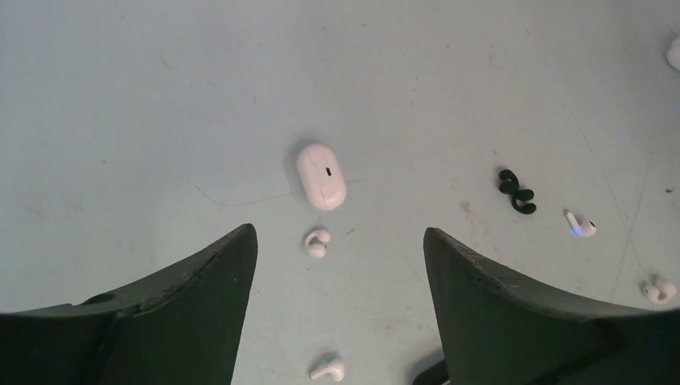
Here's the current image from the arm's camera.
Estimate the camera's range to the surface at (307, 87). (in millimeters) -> 374 mm
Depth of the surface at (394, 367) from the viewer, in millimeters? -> 320 mm
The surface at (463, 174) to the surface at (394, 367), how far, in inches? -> 8.1 in
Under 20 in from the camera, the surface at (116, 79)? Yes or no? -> yes
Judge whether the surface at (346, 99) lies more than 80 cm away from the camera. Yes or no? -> no
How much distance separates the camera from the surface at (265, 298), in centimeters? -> 32.4 cm
